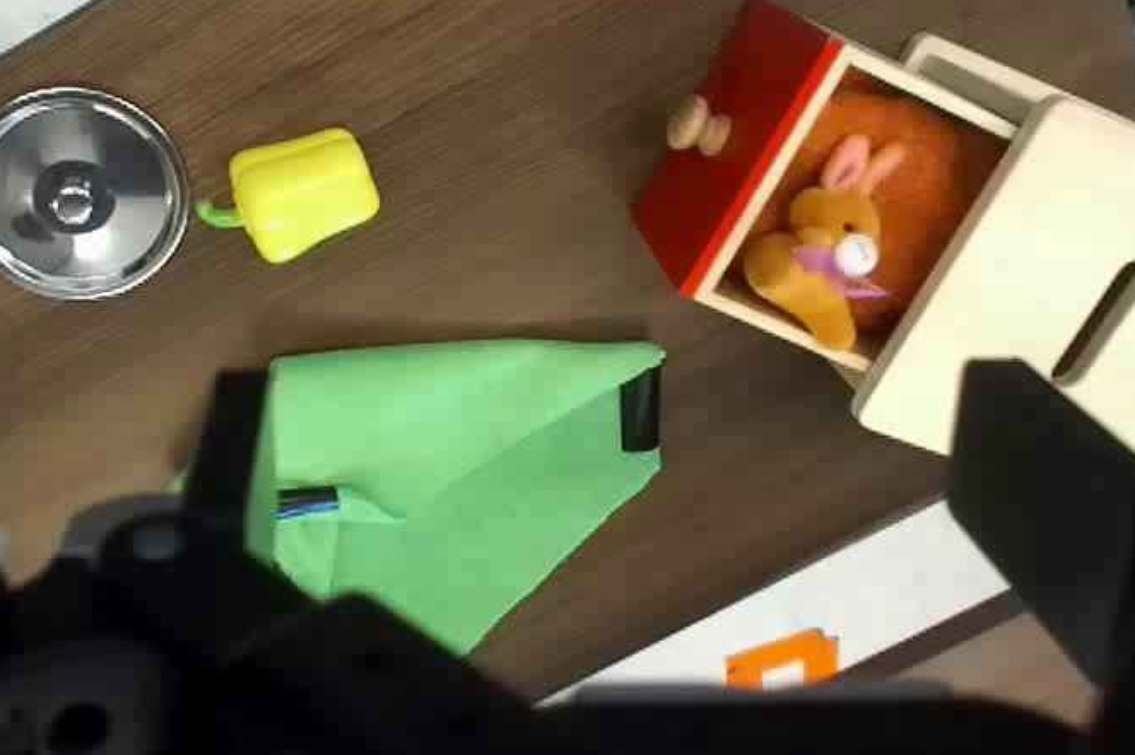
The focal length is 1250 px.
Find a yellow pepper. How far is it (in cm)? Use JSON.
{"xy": [305, 195], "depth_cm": 54.6}
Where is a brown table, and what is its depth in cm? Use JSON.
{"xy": [493, 50], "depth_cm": 55.0}
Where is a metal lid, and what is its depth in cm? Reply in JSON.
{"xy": [74, 195], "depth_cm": 55.9}
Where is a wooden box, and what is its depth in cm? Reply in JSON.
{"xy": [1125, 274], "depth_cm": 47.5}
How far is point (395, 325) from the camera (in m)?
0.60
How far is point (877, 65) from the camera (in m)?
0.45
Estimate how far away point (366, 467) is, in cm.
60.6
